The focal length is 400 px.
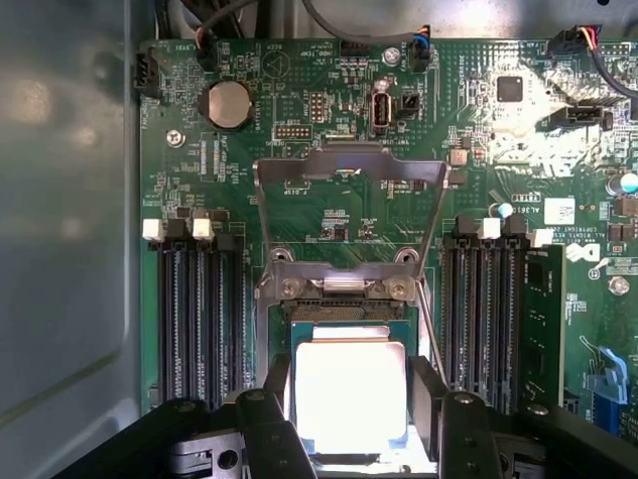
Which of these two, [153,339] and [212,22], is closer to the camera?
[212,22]

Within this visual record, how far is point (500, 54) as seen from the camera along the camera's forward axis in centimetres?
17.2

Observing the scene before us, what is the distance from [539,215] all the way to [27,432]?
20.2 centimetres

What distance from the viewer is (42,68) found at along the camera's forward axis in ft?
0.389

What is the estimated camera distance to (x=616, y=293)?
0.172m

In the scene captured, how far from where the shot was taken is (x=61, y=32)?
0.418ft

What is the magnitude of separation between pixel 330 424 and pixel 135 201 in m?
0.123

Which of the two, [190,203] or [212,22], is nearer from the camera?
[212,22]

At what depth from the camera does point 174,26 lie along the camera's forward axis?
0.190m

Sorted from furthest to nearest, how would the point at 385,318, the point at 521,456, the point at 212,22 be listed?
the point at 385,318, the point at 212,22, the point at 521,456

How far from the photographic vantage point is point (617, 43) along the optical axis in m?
0.172

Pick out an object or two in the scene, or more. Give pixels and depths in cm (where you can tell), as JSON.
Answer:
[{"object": "socket", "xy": [346, 318]}, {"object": "cpu", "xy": [352, 395], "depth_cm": 13.5}]

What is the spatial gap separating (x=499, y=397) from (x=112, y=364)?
0.164 meters

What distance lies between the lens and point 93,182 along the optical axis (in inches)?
5.78

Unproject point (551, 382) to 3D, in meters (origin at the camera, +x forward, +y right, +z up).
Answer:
(0.146, 0.087, -0.054)

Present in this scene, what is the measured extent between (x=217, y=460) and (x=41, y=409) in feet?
0.215

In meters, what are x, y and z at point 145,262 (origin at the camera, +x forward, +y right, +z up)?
(0.174, -0.076, -0.010)

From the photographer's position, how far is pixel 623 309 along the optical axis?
0.173 meters
